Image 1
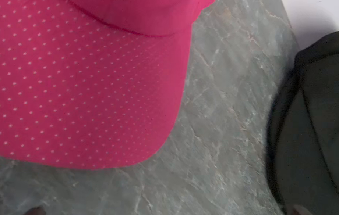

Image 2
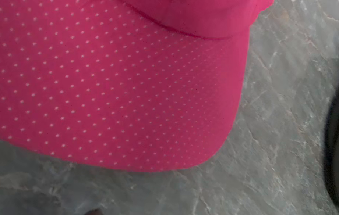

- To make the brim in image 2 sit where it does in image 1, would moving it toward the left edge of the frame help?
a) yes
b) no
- a) yes
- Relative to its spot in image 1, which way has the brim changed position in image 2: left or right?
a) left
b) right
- b) right
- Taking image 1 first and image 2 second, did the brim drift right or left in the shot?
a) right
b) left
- a) right
